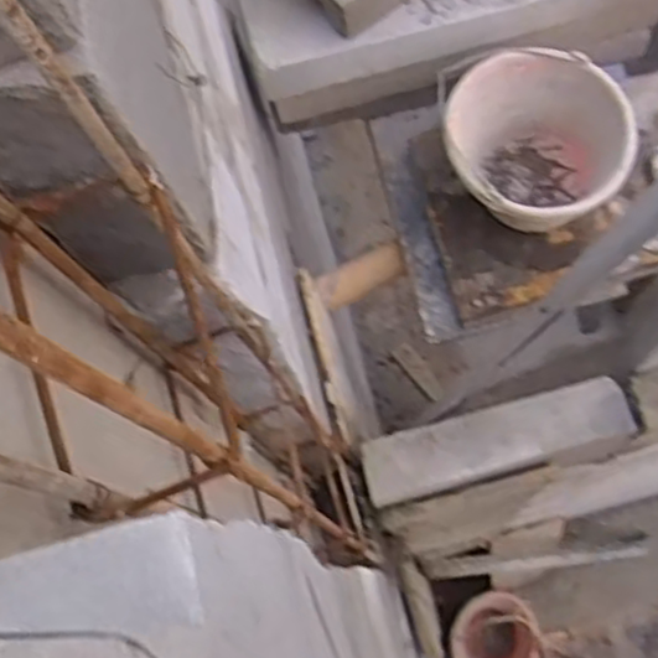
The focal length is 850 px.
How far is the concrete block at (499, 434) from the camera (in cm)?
109.9
